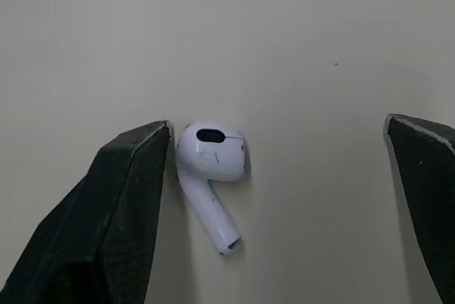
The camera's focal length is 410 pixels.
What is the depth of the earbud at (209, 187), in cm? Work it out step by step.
True size ≈ 2.6 cm
Edge pixels: (207, 233), (213, 124)
Apparent size = sqrt((213 - 207)^2 + (233 - 124)^2) = 109 px
Depth = focal length * true size / apparent size = 410 * 2.6 / 109 = 9.8 cm
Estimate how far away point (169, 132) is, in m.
0.102
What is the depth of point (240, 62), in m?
0.108
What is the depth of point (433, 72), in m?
0.109
